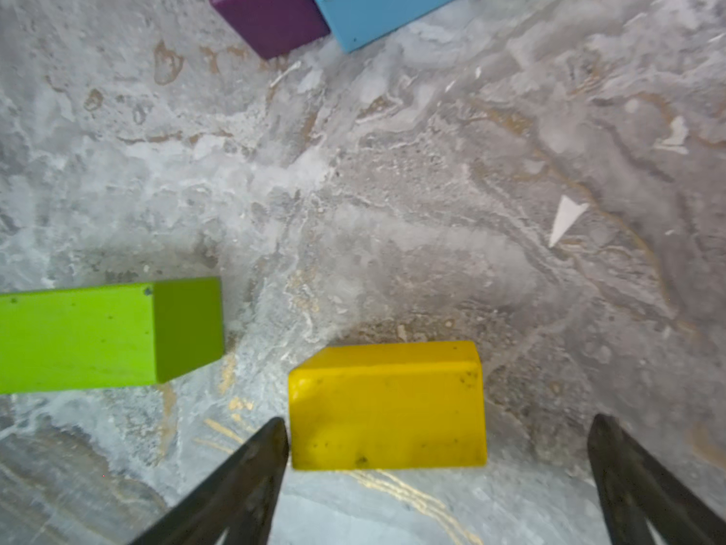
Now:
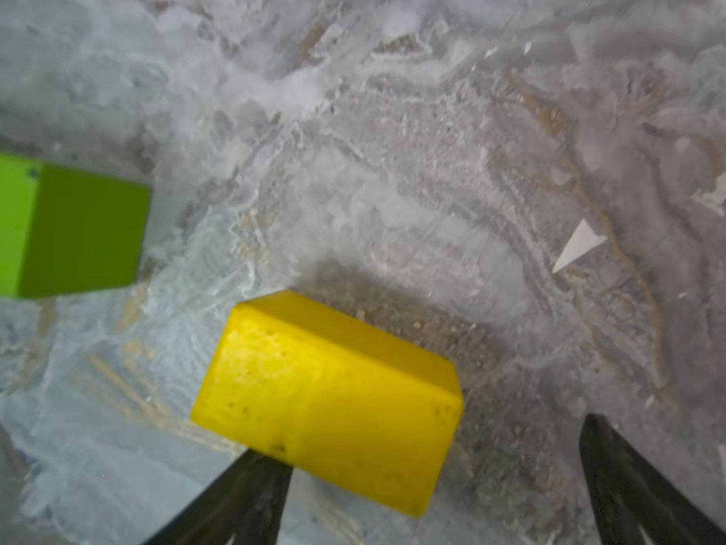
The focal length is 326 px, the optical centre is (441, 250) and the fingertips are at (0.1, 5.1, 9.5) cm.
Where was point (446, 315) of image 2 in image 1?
[471, 309]
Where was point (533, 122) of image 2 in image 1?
[499, 130]
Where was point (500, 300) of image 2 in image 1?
[511, 283]
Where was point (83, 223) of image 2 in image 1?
[184, 317]
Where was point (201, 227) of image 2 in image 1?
[262, 296]
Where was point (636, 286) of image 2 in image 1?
[626, 237]
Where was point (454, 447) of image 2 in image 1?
[502, 413]
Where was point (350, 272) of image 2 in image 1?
[384, 297]
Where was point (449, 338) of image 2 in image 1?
[477, 327]
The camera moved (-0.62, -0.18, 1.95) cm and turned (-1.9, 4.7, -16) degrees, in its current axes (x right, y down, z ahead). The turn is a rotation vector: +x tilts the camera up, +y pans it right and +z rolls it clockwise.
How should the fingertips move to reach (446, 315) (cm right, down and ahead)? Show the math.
Match in image 1: (471, 309)
Lens distortion: small
Without the rotation = (471, 309) rotated by (1.9, -4.7, 16) degrees = (429, 300)
Shift in x = 429 − 446 = -17 px
Pixels from centre = 429 − 441 = -12 px
Depth = (focal length × move right − pixels from centre × move ahead) ÷ shift = (326 × (-0.62) − (-12) × 1.95) ÷ (-17) = (-202.12 − (-23.4)) ÷ (-17) = -178.72 ÷ (-17) = 10.5 cm
Right of the camera = (x − centre x) × depth ÷ focal length = (446 − 441) × 10.5 ÷ 326 = 0.2 cm
Down from the camera = (y − centre y) × depth ÷ focal length = (315 − 250) × 10.5 ÷ 326 = 2.1 cm
Offset = (right, down, depth) − fingertips = (0.2, 2.1, 10.5) − (0.1, 5.1, 9.5) = (0.1, -3.0, 1.0) cm
Would closing now pinch that exact spot? no
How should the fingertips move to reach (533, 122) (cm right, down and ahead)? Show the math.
Match in image 1: (499, 130)
Lens distortion: small, but non-square pixels can throw off triangulation
Estimated depth ≈ 10.5 cm
Right of the camera ≈ 3.0 cm
Down from the camera ≈ -3.9 cm
Offset = (right, down, depth) − fingertips = (3.0, -3.9, 10.5) − (0.1, 5.1, 9.5) = (2.9, -9.0, 1.0) cm
Would closing now pinch that exact spot? no
